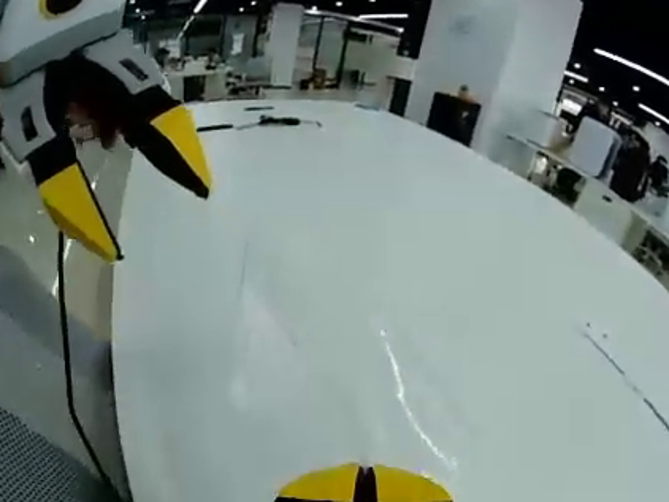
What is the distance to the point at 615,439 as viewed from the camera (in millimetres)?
236

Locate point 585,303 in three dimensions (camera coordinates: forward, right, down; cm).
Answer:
(46.1, 43.6, 7.4)

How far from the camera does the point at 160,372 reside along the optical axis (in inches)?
10.34

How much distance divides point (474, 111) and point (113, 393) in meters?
2.729

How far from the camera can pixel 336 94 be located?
17.220 feet

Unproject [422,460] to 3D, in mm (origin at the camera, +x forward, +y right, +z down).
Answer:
(225, 70, 167)

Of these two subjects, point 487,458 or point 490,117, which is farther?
point 490,117

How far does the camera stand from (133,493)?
0.544ft

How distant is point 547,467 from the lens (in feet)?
0.708

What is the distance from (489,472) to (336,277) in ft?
0.917

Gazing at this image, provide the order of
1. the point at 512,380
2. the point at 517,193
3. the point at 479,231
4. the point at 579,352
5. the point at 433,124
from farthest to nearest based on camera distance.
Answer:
the point at 433,124
the point at 517,193
the point at 479,231
the point at 579,352
the point at 512,380

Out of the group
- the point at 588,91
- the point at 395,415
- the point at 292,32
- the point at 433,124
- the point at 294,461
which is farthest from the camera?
the point at 292,32

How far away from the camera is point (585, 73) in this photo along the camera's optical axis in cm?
362.8

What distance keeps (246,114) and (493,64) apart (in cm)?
201.9

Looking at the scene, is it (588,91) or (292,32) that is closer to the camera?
(588,91)

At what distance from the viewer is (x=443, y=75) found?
2552mm

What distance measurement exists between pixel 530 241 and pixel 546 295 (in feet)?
0.647

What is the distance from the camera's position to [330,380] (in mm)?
284

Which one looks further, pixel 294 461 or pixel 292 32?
pixel 292 32

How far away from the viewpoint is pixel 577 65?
12.112 ft

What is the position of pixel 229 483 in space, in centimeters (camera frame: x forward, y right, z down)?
(19.2, -8.1, 16.4)

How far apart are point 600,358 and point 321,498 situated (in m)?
0.478

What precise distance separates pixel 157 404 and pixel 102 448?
0.068m
